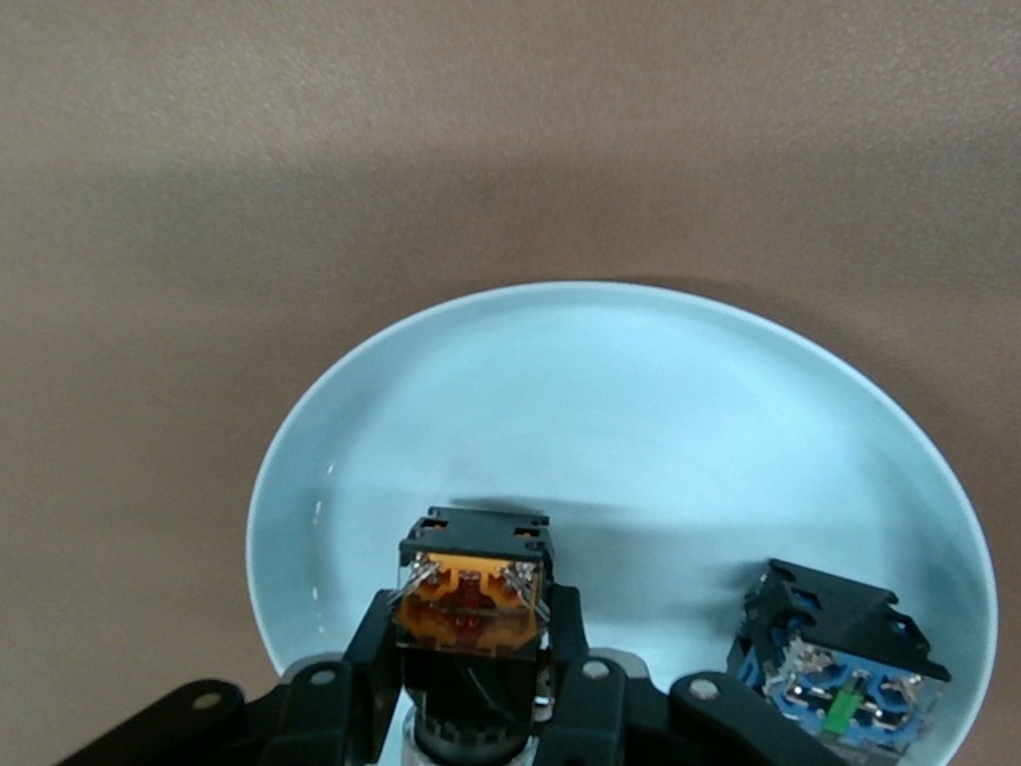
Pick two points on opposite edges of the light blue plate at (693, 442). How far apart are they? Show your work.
Real span ≈ 16.4 cm
Edge pixels: (269, 449), (988, 557)
Span in pixels = √((988 − 269)² + (557 − 449)²) = 727 px
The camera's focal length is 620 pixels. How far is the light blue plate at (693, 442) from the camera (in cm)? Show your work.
Distance from the camera = focal length × real span / span in pixels = 620 × 16.4 / 727 = 14.0 cm
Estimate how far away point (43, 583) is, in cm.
21.9
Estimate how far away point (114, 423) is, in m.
0.187
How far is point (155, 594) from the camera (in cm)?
21.0
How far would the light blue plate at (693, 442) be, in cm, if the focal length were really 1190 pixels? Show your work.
Distance from the camera = focal length × real span / span in pixels = 1190 × 16.4 / 727 = 26.8 cm
